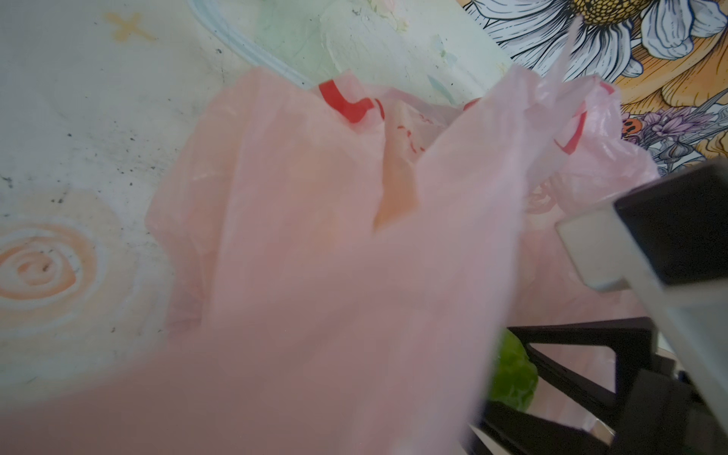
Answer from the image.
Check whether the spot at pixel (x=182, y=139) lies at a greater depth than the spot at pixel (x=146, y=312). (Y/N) Y.
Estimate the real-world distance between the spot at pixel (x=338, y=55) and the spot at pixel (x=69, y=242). From the spot at pixel (x=338, y=55) to the spot at pixel (x=69, y=242) it is 0.221 meters.
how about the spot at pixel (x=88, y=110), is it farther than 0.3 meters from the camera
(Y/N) N.
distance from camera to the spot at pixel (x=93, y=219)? The range from the camera to the spot at pixel (x=93, y=219) is 0.123 meters.
